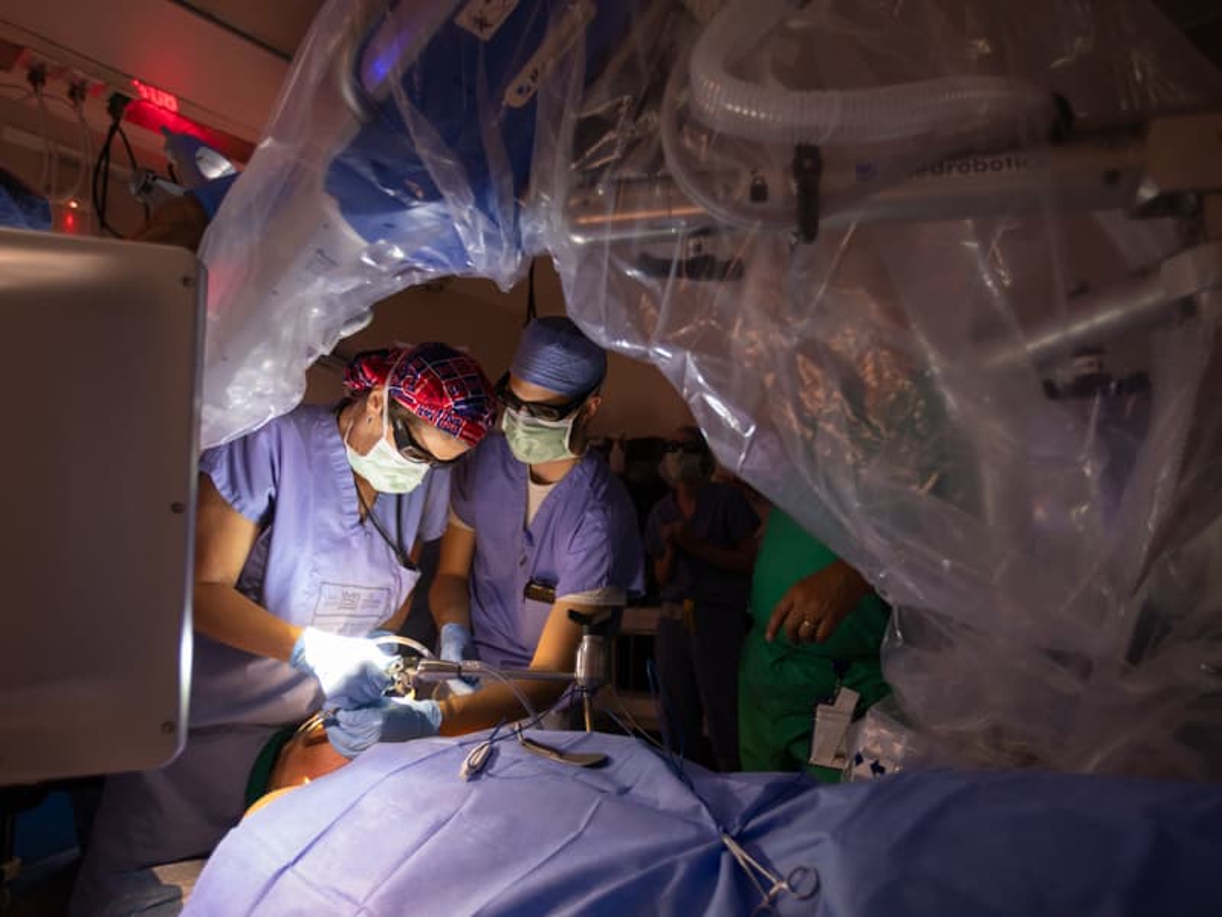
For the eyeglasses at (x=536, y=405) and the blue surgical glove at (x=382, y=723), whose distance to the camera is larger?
The eyeglasses
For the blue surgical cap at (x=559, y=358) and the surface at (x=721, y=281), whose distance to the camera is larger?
The blue surgical cap at (x=559, y=358)
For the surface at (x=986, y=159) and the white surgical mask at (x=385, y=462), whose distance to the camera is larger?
The white surgical mask at (x=385, y=462)
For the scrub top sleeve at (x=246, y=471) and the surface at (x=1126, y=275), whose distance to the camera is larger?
The scrub top sleeve at (x=246, y=471)
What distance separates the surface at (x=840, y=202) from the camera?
106.5 centimeters
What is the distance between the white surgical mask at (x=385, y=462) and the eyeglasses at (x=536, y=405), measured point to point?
29.7 centimeters
